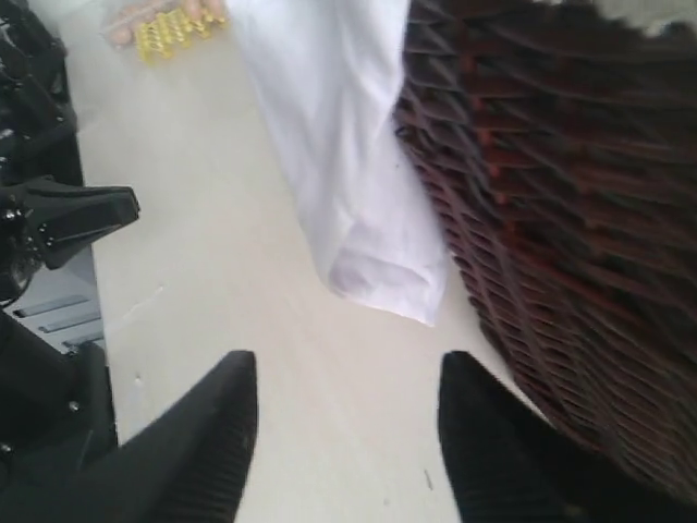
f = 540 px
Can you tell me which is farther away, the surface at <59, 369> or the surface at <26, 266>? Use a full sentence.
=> Depth comparison of the surface at <59, 369> and the surface at <26, 266>: the farther is the surface at <59, 369>.
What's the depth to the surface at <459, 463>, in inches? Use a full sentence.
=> Seen from the camera, the surface at <459, 463> lies at a depth of 4.1 in.
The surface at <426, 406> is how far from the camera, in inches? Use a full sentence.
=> Looking through the camera, the surface at <426, 406> is about 15.6 in away.
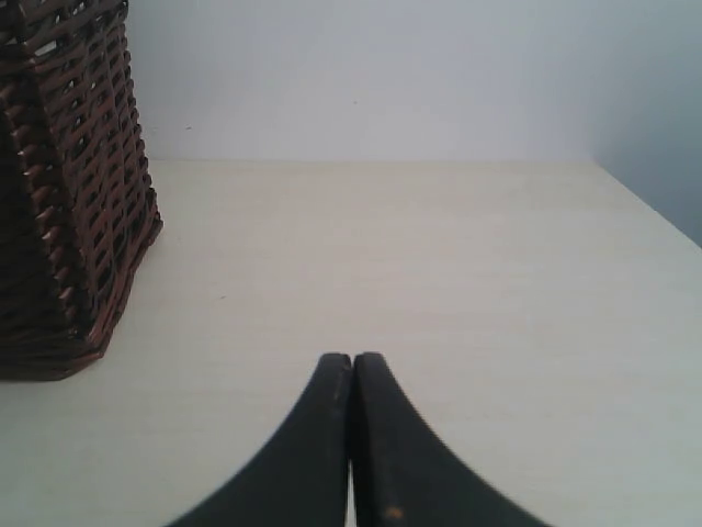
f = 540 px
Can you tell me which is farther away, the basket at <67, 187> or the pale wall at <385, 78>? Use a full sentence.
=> Depth comparison of the basket at <67, 187> and the pale wall at <385, 78>: the farther is the pale wall.
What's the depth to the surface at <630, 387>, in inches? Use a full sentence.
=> Seen from the camera, the surface at <630, 387> lies at a depth of 15.0 in.
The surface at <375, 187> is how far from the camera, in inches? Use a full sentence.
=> Looking through the camera, the surface at <375, 187> is about 25.3 in away.
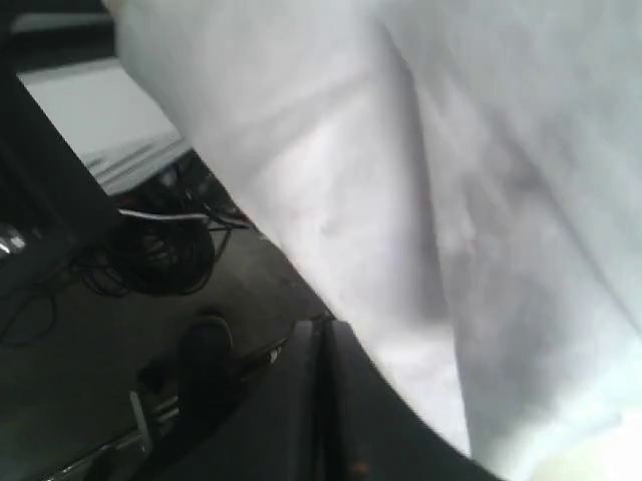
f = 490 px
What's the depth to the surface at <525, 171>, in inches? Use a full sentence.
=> Seen from the camera, the surface at <525, 171> lies at a depth of 5.4 in.
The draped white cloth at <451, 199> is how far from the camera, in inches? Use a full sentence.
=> Looking through the camera, the draped white cloth at <451, 199> is about 5.7 in away.
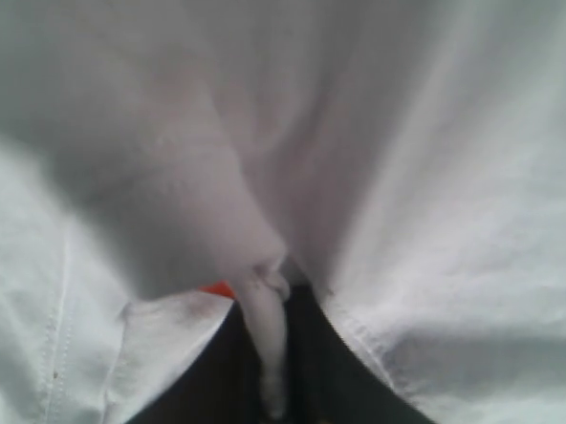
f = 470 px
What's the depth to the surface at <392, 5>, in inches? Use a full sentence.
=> Seen from the camera, the surface at <392, 5> lies at a depth of 3.5 in.
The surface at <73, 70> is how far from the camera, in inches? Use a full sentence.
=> Looking through the camera, the surface at <73, 70> is about 3.9 in away.
